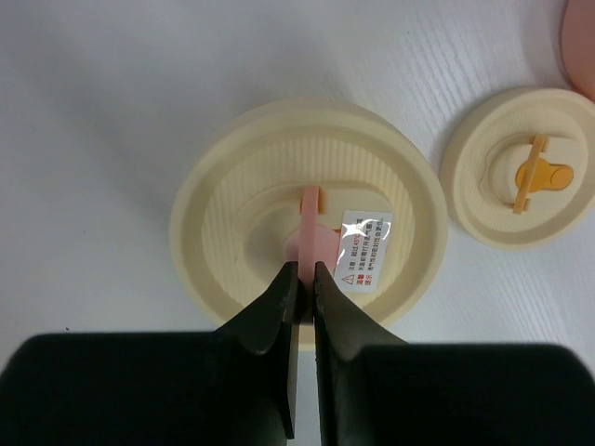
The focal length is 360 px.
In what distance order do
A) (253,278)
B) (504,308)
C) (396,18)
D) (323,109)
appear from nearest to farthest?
(323,109)
(253,278)
(396,18)
(504,308)

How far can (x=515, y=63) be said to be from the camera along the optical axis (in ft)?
0.789

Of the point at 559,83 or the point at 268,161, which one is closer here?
the point at 268,161

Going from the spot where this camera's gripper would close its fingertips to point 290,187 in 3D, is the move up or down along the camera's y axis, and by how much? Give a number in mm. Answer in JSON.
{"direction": "up", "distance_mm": 34}

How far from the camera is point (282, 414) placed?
0.064m

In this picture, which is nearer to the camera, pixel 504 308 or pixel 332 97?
pixel 332 97

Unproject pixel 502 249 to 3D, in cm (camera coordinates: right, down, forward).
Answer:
(15.0, 1.9, 27.0)

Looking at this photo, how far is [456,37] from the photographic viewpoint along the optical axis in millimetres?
232

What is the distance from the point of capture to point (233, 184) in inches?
5.70

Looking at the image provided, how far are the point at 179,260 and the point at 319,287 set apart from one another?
7.1cm

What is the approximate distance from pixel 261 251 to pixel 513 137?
19.9cm

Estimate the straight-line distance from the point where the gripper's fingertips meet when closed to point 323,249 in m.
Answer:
0.012

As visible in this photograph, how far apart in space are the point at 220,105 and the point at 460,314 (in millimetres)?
257

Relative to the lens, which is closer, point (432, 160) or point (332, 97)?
point (332, 97)

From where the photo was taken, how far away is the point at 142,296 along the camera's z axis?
0.285 meters

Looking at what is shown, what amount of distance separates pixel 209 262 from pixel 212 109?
4.83 inches

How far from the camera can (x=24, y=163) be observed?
0.797 ft

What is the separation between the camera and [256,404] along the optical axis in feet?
0.158

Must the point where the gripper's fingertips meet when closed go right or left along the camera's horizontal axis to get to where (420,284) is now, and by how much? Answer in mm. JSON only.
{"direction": "right", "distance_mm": 53}

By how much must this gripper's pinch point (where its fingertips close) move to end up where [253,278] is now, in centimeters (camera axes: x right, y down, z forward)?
(-2.3, 0.5, 1.2)

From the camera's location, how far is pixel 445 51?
0.235m

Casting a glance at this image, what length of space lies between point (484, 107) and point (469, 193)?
60 mm

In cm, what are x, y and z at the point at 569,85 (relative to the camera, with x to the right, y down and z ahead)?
(18.5, -9.6, 24.8)

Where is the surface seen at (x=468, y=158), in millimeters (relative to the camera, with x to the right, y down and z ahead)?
(113, -45, 247)

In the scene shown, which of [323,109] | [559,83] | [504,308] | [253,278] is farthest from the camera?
[504,308]

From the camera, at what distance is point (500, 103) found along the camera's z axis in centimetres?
23.5

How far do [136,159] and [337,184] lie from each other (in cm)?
16.5
